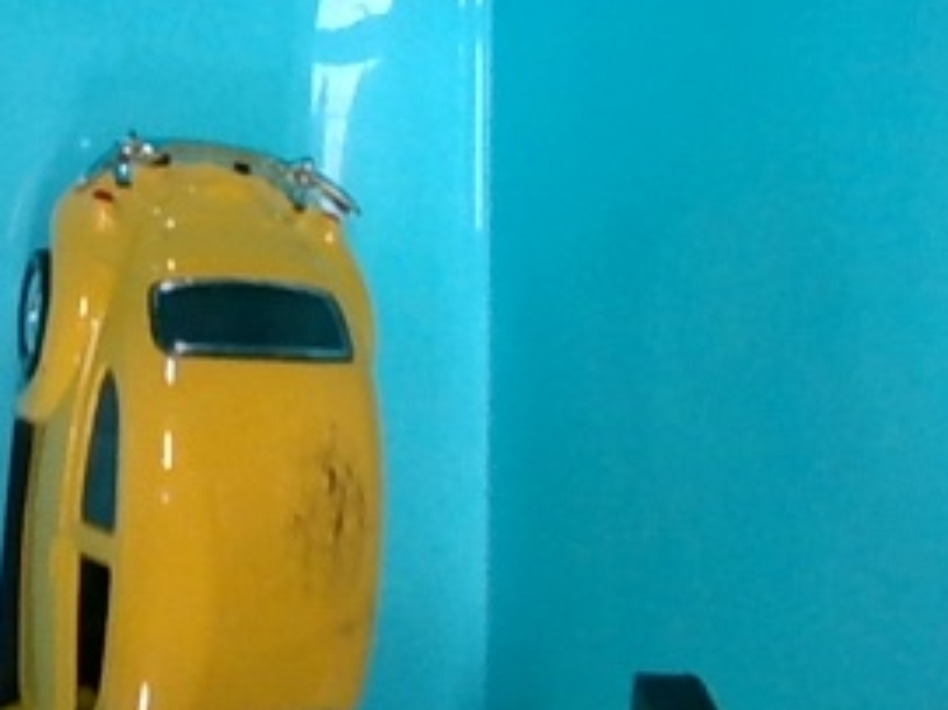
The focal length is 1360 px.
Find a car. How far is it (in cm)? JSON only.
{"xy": [183, 543], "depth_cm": 14.8}
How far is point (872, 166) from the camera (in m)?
0.145
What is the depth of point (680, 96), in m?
0.170
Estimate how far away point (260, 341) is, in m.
0.154
